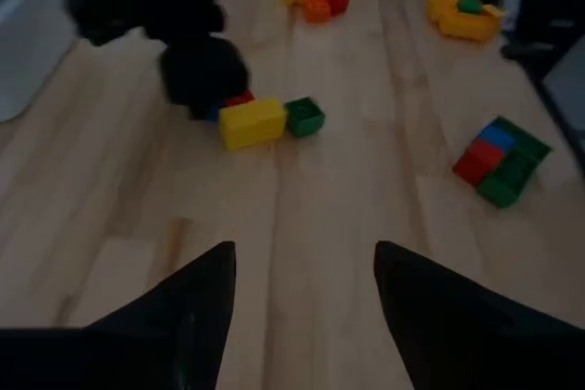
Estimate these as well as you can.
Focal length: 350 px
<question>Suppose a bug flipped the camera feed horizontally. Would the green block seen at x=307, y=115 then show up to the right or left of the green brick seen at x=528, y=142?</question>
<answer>Right</answer>
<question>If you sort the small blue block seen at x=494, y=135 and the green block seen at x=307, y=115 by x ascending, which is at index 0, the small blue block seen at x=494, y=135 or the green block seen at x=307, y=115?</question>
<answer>The green block</answer>
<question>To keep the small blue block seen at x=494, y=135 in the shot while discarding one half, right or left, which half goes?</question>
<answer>Left</answer>
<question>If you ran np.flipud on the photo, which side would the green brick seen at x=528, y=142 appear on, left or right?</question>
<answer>Right</answer>
